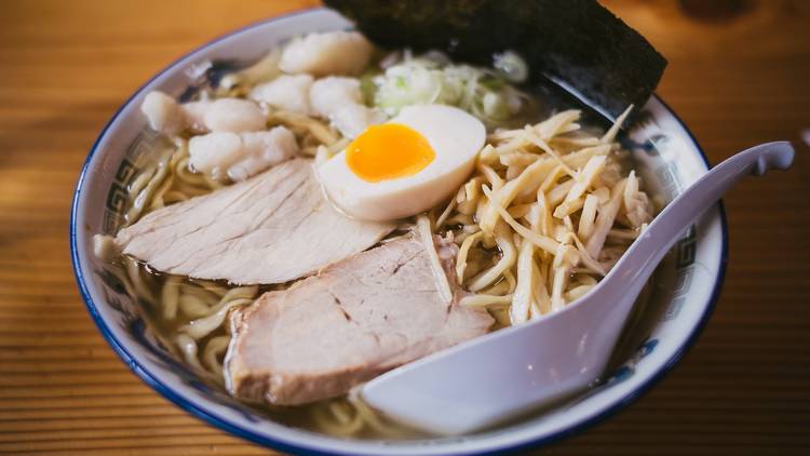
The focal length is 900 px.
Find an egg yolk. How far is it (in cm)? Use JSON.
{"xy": [388, 152], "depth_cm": 30.0}
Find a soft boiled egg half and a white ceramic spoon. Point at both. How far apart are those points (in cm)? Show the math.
Soft boiled egg half: pixel (404, 163), depth ~ 29.9 cm
White ceramic spoon: pixel (555, 336), depth ~ 24.8 cm
Gap in the image plane ~ 6.6 cm
Depth gap = 29.9 - 24.8 = 5.1 cm
Total distance = sqrt(gap in the image plane**2 + depth gap**2) = sqrt(6.6**2 + 5.1**2) = 8.3 cm
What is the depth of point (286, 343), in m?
0.26
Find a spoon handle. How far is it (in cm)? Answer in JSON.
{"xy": [691, 210], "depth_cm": 27.6}
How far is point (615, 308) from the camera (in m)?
0.26
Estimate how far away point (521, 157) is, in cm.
29.4
